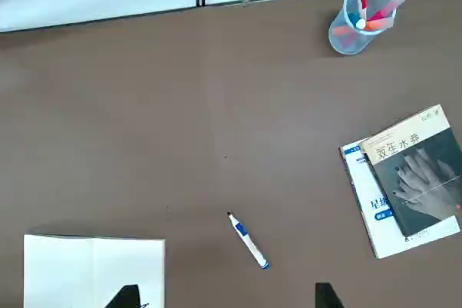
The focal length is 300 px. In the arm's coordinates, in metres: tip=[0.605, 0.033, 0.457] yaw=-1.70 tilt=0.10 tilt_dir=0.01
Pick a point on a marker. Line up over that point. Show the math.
Marker: pixel (247, 241)
Spot straight below the gripper: (246, 203)
Gap right in the image ≈ 0.001 m
Gap up in the image ≈ -0.076 m
Image right, in the arm's axes = (cos(yaw), sin(yaw)) = (cos(-1.70), sin(-1.70)) = (-0.129, -0.992)
Image up, in the arm's axes = (-sin(yaw), cos(yaw)) = (0.992, -0.129)
Move = gap right * image right + gap up * image up = 0.001 * (-0.129, -0.992) + (-0.076) * (0.992, -0.129) = (-0.076, 0.009) m
Goal = tip + move = (0.605, 0.033) + (-0.076, 0.009) = (0.529, 0.042) m
Distance to move = sqrt((-0.076)^2 + 0.009^2) = 0.077 m
Lined up before the move (within 0.02 m)? 0.077 >= 0.02, so no
